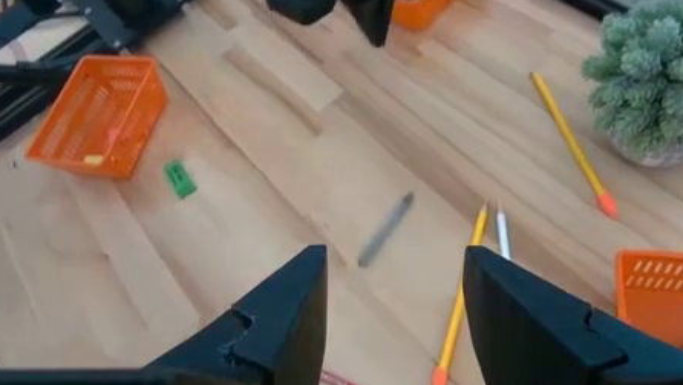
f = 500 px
**Question:** If the gripper ignored the item closer to the image's bottom edge, which of the stray pencil located at 333,382 or the yellow pencil located at 605,200 would it pick?
a: the stray pencil
b: the yellow pencil
**Answer:** b

**Question:** If air were blown at the yellow pencil located at 605,200 from the outside inward toward the photo's middle, which way would the yellow pencil located at 605,200 be pushed, right or left?
a: right
b: left
**Answer:** b

**Question:** If a banner gradually covered the image from the bottom up, which of the stray pencil located at 333,382 or the yellow pencil located at 605,200 would be hidden first?
a: the stray pencil
b: the yellow pencil
**Answer:** a

**Question:** To put the yellow pencil located at 605,200 on the opposite side of the stray pencil located at 333,382 in the camera's view, should it be moved left or right?
a: right
b: left
**Answer:** b

